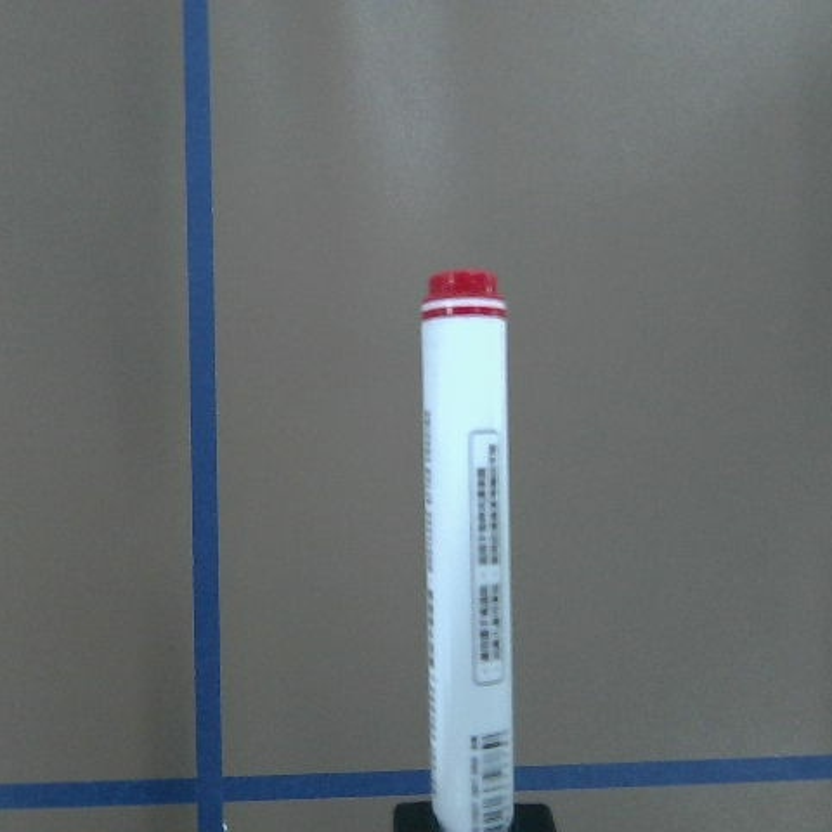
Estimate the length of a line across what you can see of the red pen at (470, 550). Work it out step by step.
Actual size ≈ 1.4 cm
Opposite edges: (427, 551), (510, 550)
Apparent size = √((510 − 427)² + (551 − 550)²) = 83 px
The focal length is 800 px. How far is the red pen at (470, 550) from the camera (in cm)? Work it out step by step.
Depth = focal length × actual size ÷ apparent size = 800 × 1.4 ÷ 83 = 13.5 cm
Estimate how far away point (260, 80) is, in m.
0.323
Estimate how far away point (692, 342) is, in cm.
33.0
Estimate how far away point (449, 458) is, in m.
0.133
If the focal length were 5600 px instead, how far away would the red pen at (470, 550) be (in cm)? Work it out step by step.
Depth = focal length × actual size ÷ apparent size = 5600 × 1.4 ÷ 83 = 94.5 cm
